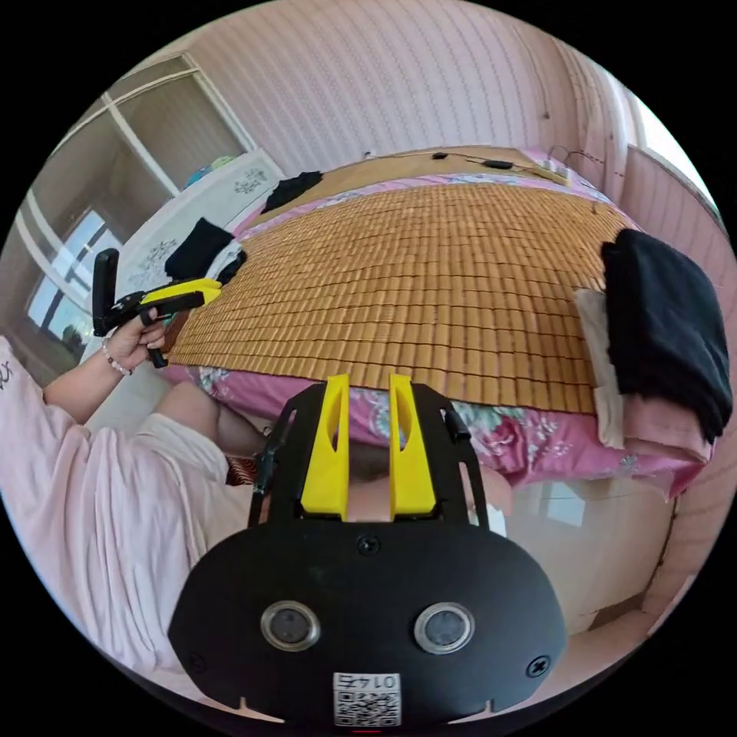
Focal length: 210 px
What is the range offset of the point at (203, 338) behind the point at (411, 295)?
245 mm
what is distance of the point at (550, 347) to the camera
277 mm
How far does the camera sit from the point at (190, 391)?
549 mm
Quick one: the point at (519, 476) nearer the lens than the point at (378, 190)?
Yes
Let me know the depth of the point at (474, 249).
424 mm
